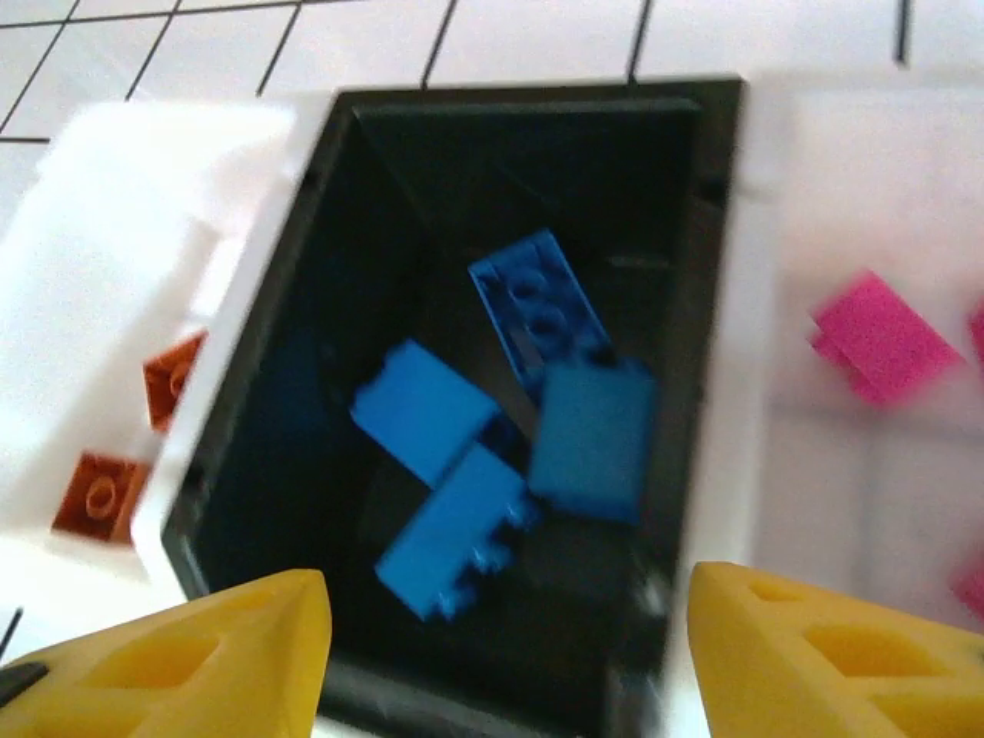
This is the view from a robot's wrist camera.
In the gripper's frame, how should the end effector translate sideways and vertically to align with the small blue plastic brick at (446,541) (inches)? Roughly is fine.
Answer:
1in left and 2in down
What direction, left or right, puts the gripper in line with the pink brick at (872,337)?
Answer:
right
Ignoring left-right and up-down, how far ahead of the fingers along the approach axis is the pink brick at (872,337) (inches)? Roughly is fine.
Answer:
3in
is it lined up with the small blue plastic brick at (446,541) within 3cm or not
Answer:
no
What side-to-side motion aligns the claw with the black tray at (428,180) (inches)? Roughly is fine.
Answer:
1in left
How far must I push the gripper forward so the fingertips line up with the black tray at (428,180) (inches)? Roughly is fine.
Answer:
5in
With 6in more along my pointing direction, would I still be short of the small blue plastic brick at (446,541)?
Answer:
no
